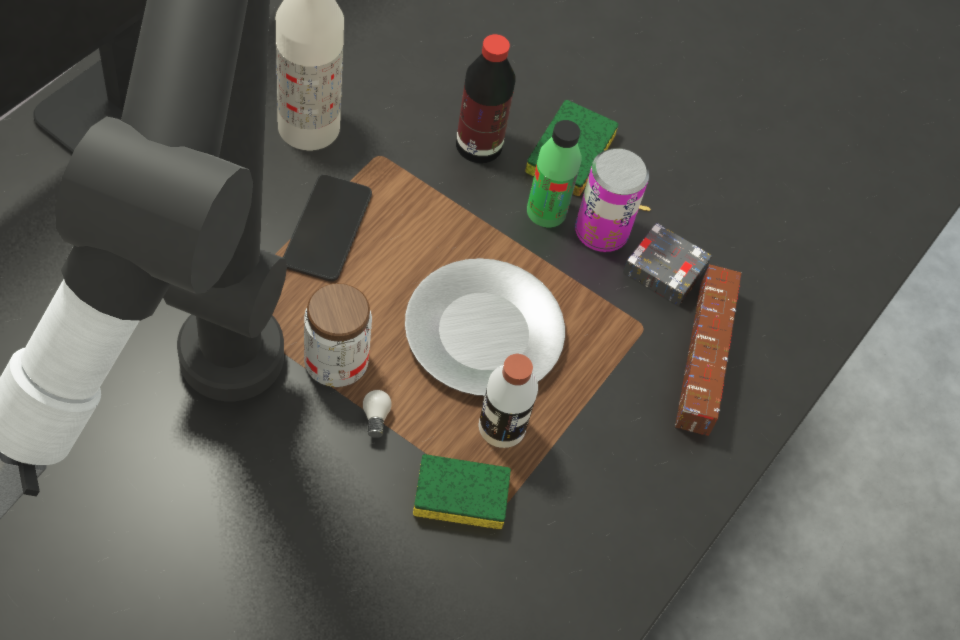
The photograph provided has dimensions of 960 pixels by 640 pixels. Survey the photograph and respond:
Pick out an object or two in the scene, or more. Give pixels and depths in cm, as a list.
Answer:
- jar (337,335): 143.8 cm
- sponge (462,491): 145.2 cm

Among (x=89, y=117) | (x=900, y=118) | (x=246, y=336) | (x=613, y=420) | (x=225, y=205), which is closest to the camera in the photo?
(x=225, y=205)

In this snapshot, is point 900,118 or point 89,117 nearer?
point 89,117

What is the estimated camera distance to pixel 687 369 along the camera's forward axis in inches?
61.89

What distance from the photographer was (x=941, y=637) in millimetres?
2201

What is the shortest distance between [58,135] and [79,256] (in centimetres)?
82.0

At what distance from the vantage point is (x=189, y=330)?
1507 millimetres

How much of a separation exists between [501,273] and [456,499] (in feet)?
0.98

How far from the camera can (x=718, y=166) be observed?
5.762 feet

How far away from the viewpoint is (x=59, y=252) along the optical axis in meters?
1.58

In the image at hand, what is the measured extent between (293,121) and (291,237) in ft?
0.48

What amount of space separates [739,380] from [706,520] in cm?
18.3

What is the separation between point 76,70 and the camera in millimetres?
1725

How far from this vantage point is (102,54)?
1622 millimetres

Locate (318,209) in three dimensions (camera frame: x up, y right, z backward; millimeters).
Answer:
(130, -190, -1643)

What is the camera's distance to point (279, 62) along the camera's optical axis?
159.4cm

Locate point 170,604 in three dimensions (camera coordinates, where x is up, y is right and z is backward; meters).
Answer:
(-0.281, -0.306, -1.381)

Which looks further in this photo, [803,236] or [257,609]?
[803,236]
